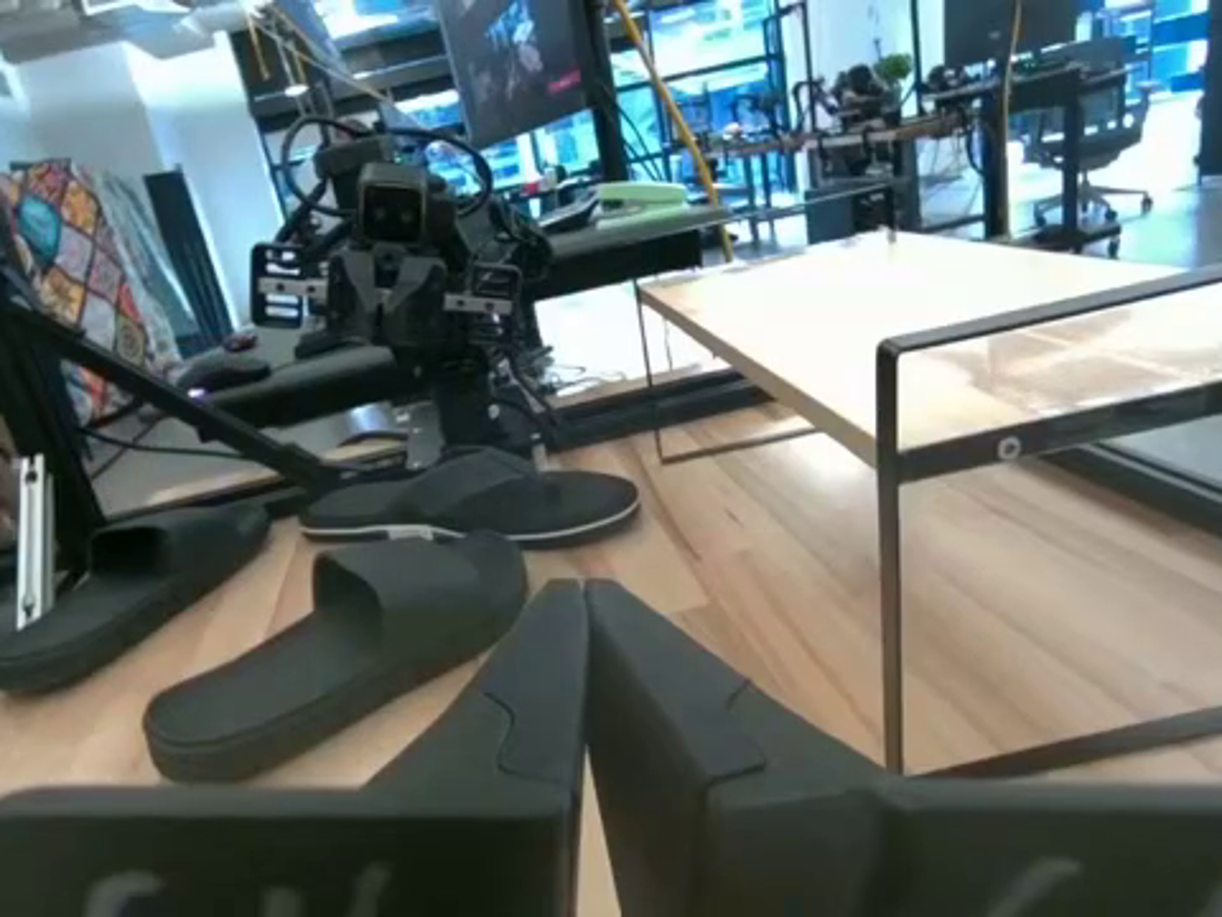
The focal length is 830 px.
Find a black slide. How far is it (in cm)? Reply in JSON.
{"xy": [482, 492], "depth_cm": 58.7}
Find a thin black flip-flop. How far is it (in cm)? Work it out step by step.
Position in the image: (421, 599)
Edges: (149, 744), (509, 542)
Size in pixels = sqrt((509 - 149)^2 + (744 - 542)^2) = 413 px
Physical size: about 23.5 cm
Distance from the camera = focal length * physical size / size in pixels = 830 * 23.5 / 413 = 47.2 cm
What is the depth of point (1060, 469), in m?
0.52
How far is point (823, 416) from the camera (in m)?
0.29
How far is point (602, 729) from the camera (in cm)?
8.8
